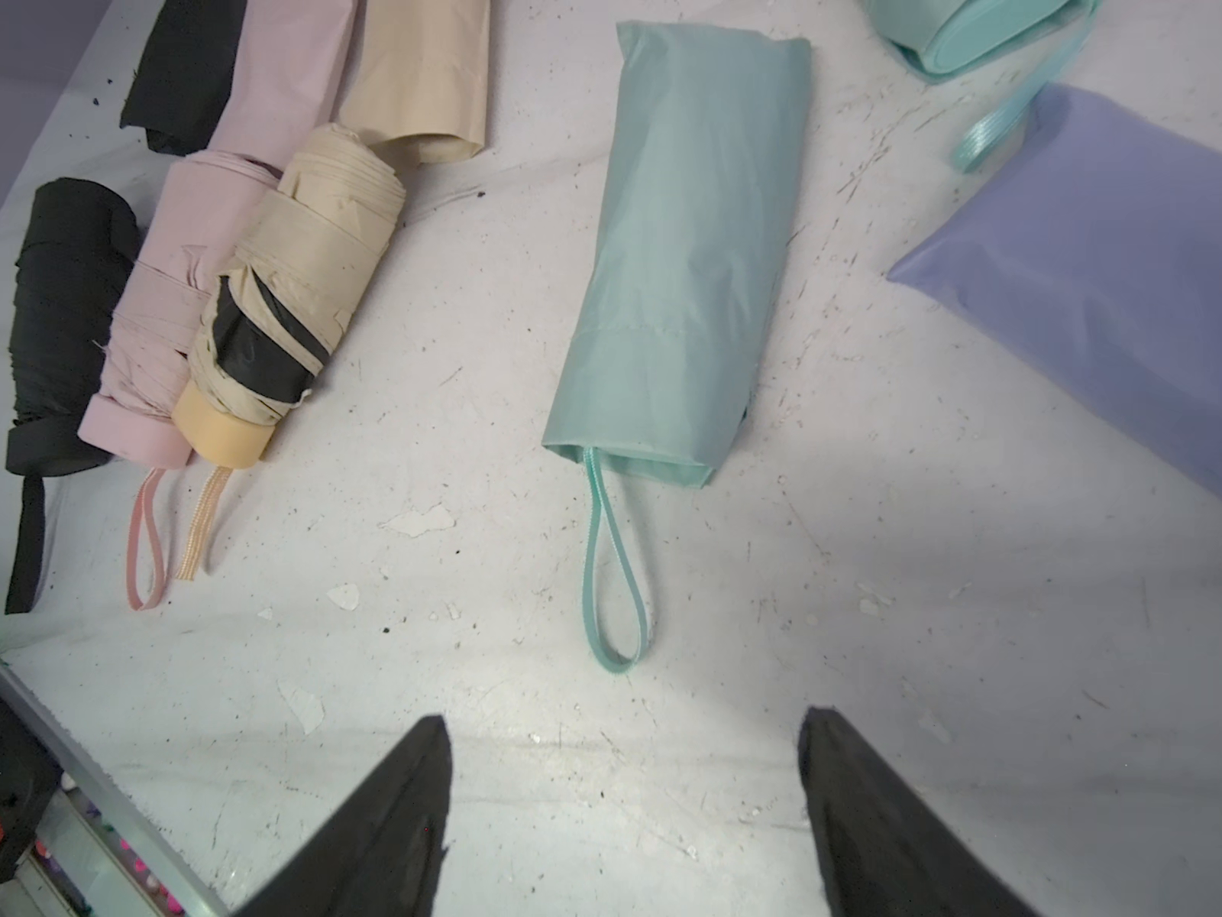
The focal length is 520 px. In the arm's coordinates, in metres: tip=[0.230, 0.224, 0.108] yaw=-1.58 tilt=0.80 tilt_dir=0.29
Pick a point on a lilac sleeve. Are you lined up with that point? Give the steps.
Lilac sleeve: at (1170, 302)
Spot straight below the gripper: (702, 687)
Offset right in the picture ~ 0.130 m
Offset up in the picture ~ 0.095 m
Picture right, in the arm's axes = (cos(yaw), sin(yaw)) = (cos(-1.58), sin(-1.58)) = (-0.009, -1.000)
Picture up, in the arm's axes = (-sin(yaw), cos(yaw)) = (1.000, -0.009)
Move = offset right * picture right + offset up * picture up = 0.130 * (-0.009, -1.000) + 0.095 * (1.000, -0.009) = (0.094, -0.131) m
Target = tip + move = (0.230, 0.224) + (0.094, -0.131) = (0.324, 0.093) m
Length of the move = sqrt(0.094**2 + (-0.131)**2) = 0.161 m
Lined up (within 0.02 m)? 0.161 >= 0.02, so no
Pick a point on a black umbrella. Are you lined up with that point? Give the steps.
Black umbrella: at (66, 316)
Spot straight below the gripper: (702, 687)
Offset right in the picture ~ -0.357 m
Offset up in the picture ~ 0.173 m
Picture right, in the arm's axes = (cos(yaw), sin(yaw)) = (cos(-1.58), sin(-1.58)) = (-0.009, -1.000)
Picture up, in the arm's axes = (-sin(yaw), cos(yaw)) = (1.000, -0.009)
Move = offset right * picture right + offset up * picture up = -0.357 * (-0.009, -1.000) + 0.173 * (1.000, -0.009) = (0.176, 0.355) m
Target = tip + move = (0.230, 0.224) + (0.176, 0.355) = (0.406, 0.579) m
Length of the move = sqrt(0.176**2 + 0.355**2) = 0.396 m
Lined up (within 0.02 m)? 0.396 >= 0.02, so no
